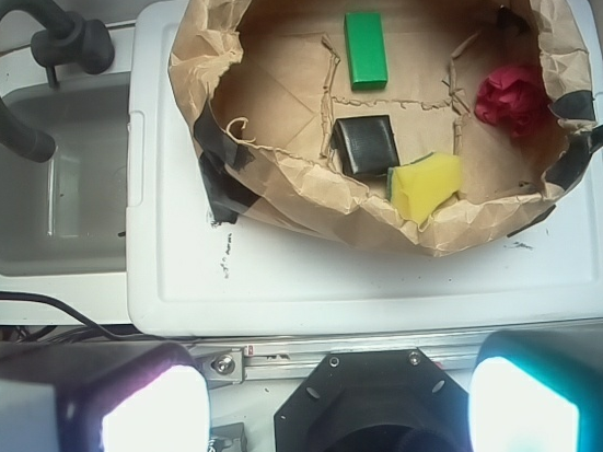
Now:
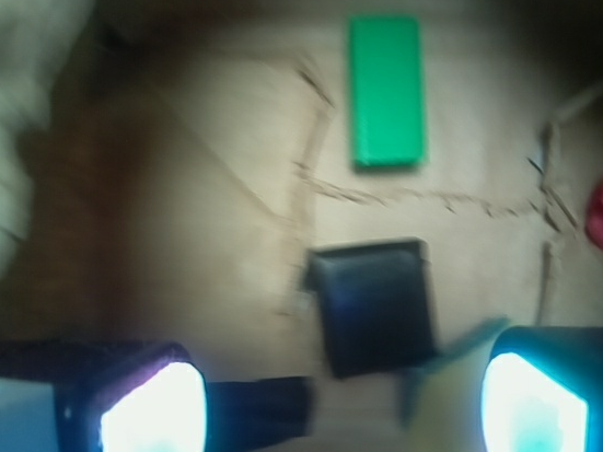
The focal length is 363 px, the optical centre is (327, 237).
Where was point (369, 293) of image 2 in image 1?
[362, 139]
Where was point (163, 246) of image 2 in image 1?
[257, 131]
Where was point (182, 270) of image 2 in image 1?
[267, 142]
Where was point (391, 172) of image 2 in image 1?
[371, 89]
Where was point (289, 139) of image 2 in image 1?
[318, 76]
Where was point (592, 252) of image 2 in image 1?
[480, 124]
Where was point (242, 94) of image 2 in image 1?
[293, 55]
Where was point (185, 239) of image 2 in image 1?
[268, 126]
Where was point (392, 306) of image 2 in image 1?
[374, 145]
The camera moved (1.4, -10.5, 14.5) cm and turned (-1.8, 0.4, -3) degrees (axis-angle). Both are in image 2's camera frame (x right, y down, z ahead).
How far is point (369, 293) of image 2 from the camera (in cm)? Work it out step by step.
In image 1: (362, 139)
Lens distortion: small
Corrected for the turn = (362, 139) rotated by (1.8, -0.4, 3) degrees = (365, 129)
Disparity in y = 129 - 293 = -164 px
Pixels from centre = 129 - 237 = -108 px
Depth = (focal length * move down - pixels from centre * move ahead) / disparity = (363 * (-10.5) - (-108) * 14.5) / (-164) = (-3811.5 - (-1566)) / (-164) = -2245.5 / (-164) = 13.7 cm
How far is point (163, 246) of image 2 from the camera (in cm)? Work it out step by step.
In image 1: (257, 131)
Lens distortion: small
Corrected for the turn = (257, 131) rotated by (1.8, -0.4, 3) degrees = (260, 115)
Disparity in y = 115 - 246 = -131 px
Pixels from centre = 115 - 237 = -122 px
Depth = (focal length * move down - pixels from centre * move ahead) / disparity = (363 * (-10.5) - (-122) * 14.5) / (-131) = (-3811.5 - (-1769)) / (-131) = -2042.5 / (-131) = 15.6 cm
